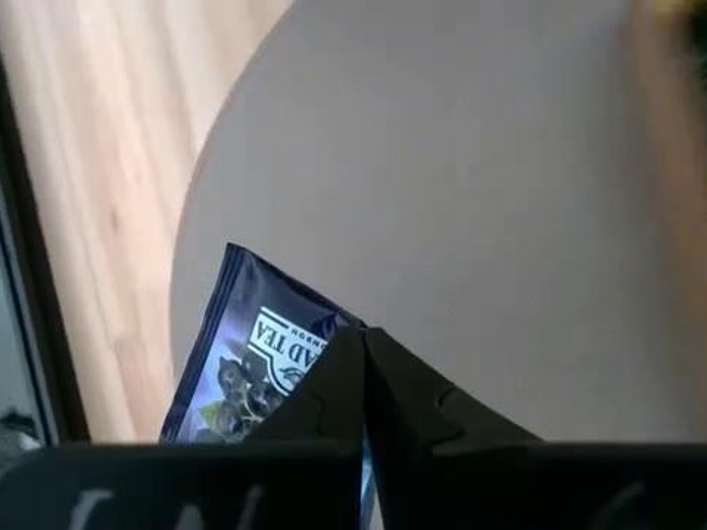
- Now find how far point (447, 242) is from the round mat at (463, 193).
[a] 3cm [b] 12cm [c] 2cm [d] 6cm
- c
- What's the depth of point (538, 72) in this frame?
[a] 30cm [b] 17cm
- b
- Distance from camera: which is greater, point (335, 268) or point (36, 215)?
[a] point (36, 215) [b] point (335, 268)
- a
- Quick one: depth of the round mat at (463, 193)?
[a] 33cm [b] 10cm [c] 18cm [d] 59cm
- c
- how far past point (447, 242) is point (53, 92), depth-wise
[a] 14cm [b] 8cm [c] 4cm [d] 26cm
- b
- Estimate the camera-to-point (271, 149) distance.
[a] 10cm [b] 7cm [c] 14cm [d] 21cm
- d
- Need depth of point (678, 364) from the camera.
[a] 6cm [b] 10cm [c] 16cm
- c
